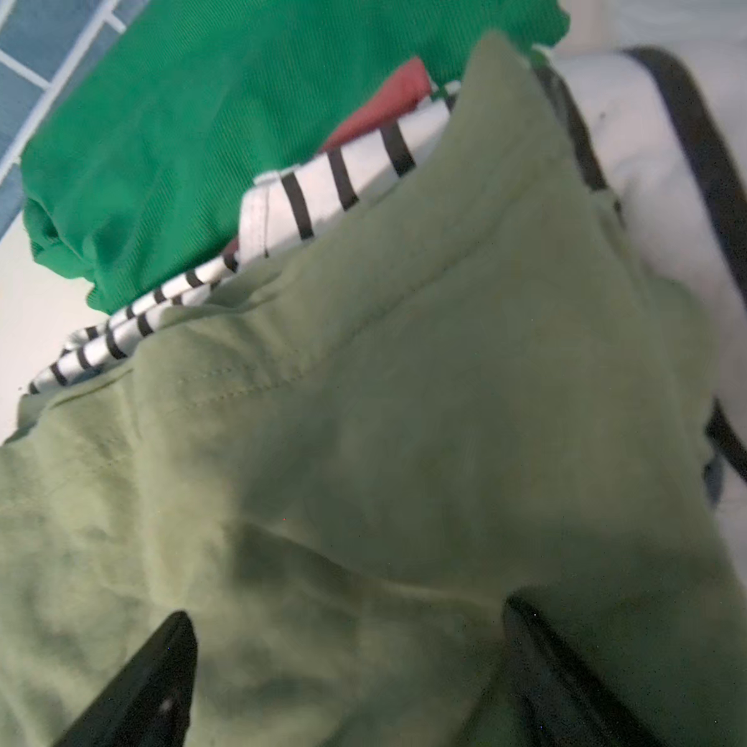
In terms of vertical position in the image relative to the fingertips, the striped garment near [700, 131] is further up.
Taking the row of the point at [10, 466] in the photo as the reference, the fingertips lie below it.
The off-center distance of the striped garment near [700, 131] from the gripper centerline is 0.065m right.
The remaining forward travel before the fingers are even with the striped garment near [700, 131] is 0.027m.
